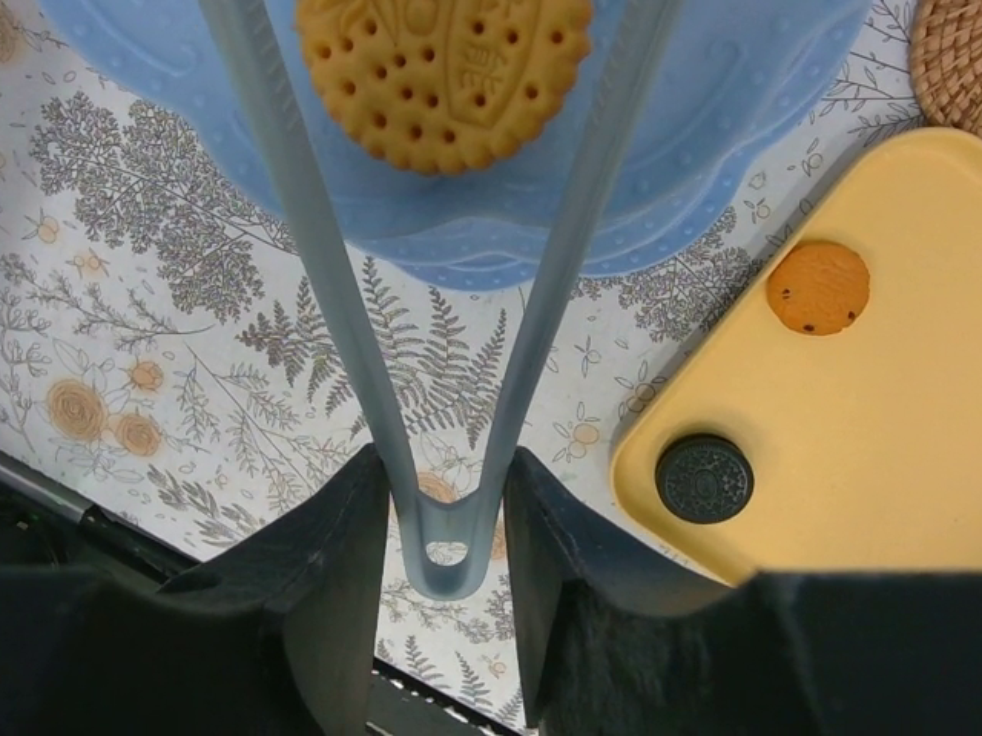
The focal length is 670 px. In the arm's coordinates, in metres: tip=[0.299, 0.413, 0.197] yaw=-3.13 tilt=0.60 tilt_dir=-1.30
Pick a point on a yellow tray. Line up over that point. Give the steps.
Yellow tray: at (906, 422)
Where the gripper would land: (516, 301)
Gap right in the picture ≈ 0.185 m
Gap up in the picture ≈ -0.052 m
Picture right, in the arm's axes = (cos(yaw), sin(yaw)) = (cos(-3.13), sin(-3.13)) = (-1.000, -0.012)
Picture up, in the arm's axes = (-sin(yaw), cos(yaw)) = (0.012, -1.000)
Move = gap right × picture right + gap up × picture up = 0.185 × (-1.000, -0.012) + (-0.052) × (0.012, -1.000) = (-0.186, 0.050) m
Goal = tip + move = (0.299, 0.413) + (-0.186, 0.050) = (0.113, 0.463) m
Length of the move = √((-0.186)² + 0.050²) = 0.193 m
Lined up already (within 0.02 m)? 0.193 ≥ 0.02, so no
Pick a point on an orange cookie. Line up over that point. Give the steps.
Orange cookie: at (815, 295)
Where the gripper would land: (516, 301)
Gap right in the picture ≈ 0.134 m
Gap up in the picture ≈ 0.008 m
Picture right, in the arm's axes = (cos(yaw), sin(yaw)) = (cos(-3.13), sin(-3.13)) = (-1.000, -0.012)
Picture up, in the arm's axes = (-sin(yaw), cos(yaw)) = (0.012, -1.000)
Move = gap right × picture right + gap up × picture up = 0.134 × (-1.000, -0.012) + 0.008 × (0.012, -1.000) = (-0.134, -0.010) m
Goal = tip + move = (0.299, 0.413) + (-0.134, -0.010) = (0.165, 0.403) m
Length of the move = √((-0.134)² + (-0.010)²) = 0.134 m
Lined up already (within 0.02 m)? 0.134 ≥ 0.02, so no
